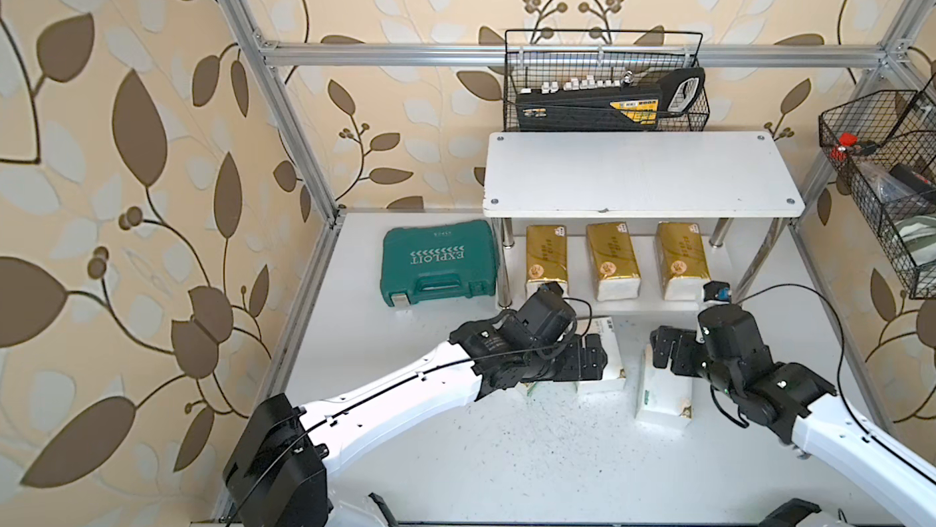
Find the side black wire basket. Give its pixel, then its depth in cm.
(877, 148), 90.4 cm
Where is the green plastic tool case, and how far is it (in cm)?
(423, 263), 106.6 cm
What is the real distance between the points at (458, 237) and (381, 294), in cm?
21.0
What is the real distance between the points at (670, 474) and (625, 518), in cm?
11.0
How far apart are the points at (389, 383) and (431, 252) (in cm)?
61.3
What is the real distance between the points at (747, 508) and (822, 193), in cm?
76.4
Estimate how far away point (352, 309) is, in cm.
106.3
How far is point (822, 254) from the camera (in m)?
1.211
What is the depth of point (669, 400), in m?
0.865
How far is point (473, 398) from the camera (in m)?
0.535
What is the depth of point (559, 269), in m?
0.945
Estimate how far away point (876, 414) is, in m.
0.947
